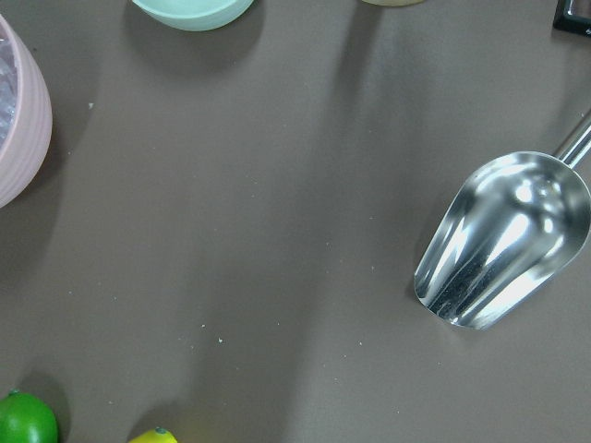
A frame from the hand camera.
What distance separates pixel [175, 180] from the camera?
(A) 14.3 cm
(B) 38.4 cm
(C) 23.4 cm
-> B
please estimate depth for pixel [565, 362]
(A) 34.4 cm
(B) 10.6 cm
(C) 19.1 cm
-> A
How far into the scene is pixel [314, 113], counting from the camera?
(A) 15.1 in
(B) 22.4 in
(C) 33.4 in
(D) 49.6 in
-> A
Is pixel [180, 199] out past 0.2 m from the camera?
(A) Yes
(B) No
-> A
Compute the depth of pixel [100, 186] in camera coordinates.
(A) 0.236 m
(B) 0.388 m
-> B
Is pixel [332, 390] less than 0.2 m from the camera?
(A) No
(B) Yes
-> A
